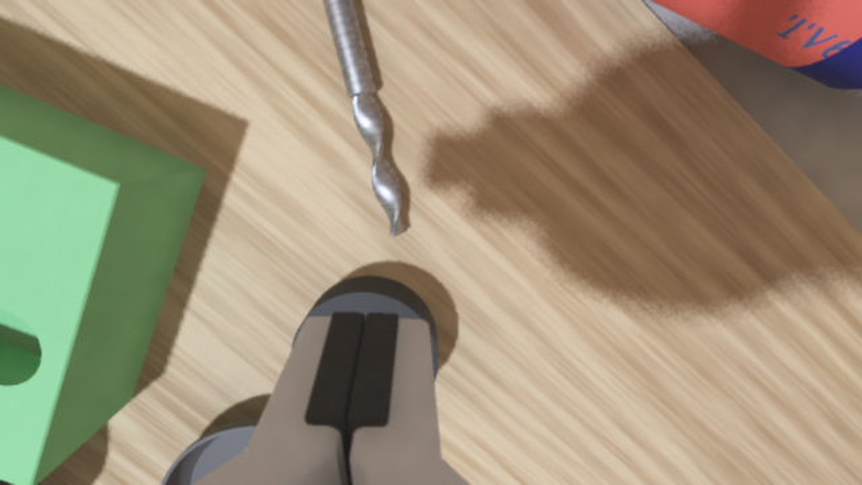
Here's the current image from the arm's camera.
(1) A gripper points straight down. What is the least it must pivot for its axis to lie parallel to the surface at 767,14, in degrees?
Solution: 24
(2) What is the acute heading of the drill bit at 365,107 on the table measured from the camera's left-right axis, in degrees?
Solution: 76
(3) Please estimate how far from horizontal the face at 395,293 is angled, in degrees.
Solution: 89
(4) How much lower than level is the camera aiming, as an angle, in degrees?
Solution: 77
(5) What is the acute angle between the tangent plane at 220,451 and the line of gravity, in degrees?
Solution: 90
